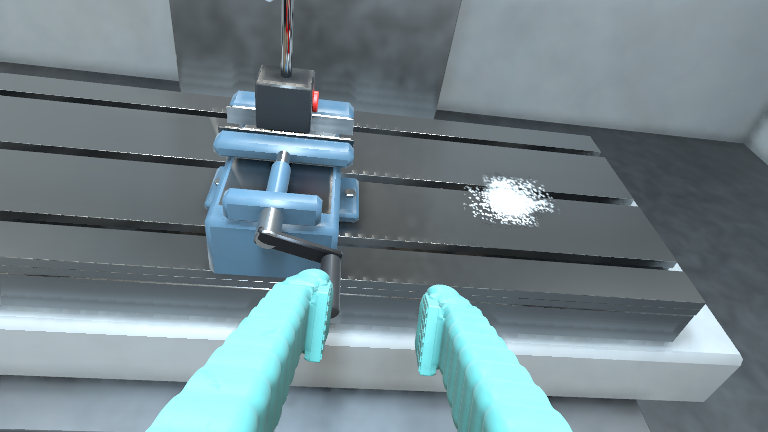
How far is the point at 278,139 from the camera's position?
547 millimetres

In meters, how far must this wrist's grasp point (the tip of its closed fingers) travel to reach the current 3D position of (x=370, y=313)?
0.281

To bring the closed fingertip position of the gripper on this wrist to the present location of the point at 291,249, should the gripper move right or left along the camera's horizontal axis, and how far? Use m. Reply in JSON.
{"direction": "left", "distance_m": 0.076}

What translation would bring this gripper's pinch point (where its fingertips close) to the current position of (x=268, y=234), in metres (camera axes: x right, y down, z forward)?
(-0.093, -0.045, 0.133)

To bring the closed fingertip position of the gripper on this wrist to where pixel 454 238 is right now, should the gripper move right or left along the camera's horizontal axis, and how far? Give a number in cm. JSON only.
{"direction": "right", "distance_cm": 9.2}

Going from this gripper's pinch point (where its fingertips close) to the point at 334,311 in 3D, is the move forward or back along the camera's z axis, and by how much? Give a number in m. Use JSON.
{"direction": "forward", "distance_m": 0.110}

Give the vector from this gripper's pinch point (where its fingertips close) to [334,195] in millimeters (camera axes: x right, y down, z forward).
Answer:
(-46, -83, 224)

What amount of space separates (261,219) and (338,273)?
83 mm

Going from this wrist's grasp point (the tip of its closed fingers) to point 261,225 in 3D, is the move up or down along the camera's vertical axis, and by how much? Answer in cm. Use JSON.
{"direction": "up", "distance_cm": 5.3}

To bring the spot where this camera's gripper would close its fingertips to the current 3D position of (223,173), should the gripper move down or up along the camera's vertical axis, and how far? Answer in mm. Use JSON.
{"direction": "up", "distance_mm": 106}

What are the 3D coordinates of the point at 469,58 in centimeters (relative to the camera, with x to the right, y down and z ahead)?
(25.5, -47.1, 149.7)

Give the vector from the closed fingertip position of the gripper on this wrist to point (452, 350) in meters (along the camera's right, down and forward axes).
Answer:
(0.036, -0.002, -0.075)

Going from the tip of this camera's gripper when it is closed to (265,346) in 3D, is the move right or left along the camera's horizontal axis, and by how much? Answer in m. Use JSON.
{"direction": "left", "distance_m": 0.035}

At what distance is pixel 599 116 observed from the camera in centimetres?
164.3

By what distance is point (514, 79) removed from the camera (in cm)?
154.6

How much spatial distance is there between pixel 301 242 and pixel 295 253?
0.044 ft

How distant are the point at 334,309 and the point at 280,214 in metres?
0.106

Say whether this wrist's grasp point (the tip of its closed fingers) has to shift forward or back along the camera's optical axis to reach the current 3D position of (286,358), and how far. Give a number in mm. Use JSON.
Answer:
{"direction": "back", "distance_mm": 121}

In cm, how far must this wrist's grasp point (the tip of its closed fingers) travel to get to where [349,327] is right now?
30.0

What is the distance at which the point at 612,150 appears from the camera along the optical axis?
1.561 metres
